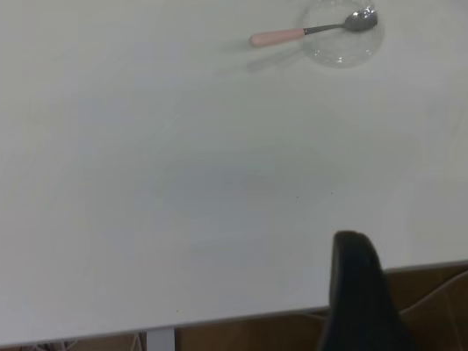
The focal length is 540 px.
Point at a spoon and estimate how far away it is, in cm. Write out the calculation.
Location: (363, 19)
Edge pixels: (253, 45), (377, 16)
Size in pixels = √((377 − 253)² + (45 − 16)²) = 127 px
Actual size ≈ 13.4 cm
Depth = focal length × actual size ÷ size in pixels = 540 × 13.4 ÷ 127 = 57.0 cm
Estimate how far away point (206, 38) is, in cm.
56.3
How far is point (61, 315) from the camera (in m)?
0.446
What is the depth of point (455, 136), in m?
0.509
